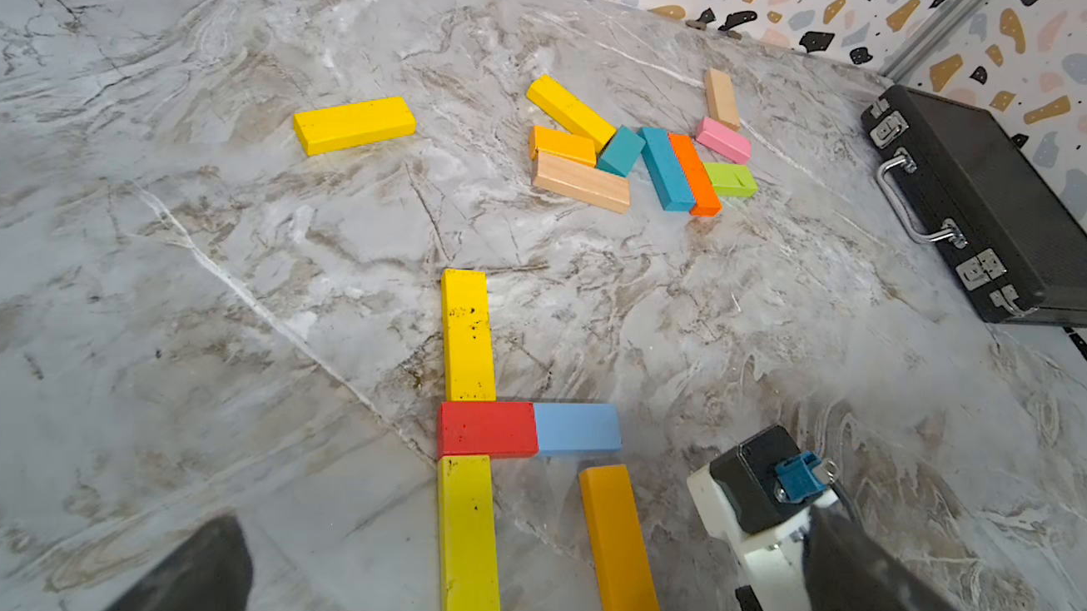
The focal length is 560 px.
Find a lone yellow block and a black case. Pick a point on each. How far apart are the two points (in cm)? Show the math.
Lone yellow block: at (353, 126), depth: about 43.5 cm
Black case: at (988, 207), depth: about 61.4 cm
Offset across the image: about 64.5 cm
Depth offset = 61.4 - 43.5 = 17.9 cm
Straight-line distance = sqrt(offset across the image^2 + depth offset^2) = sqrt(64.5^2 + 17.9^2) = 66.9 cm
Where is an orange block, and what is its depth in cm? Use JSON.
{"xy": [621, 557], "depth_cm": 32.8}
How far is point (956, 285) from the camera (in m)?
0.63
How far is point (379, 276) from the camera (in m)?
0.39
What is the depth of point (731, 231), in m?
0.55
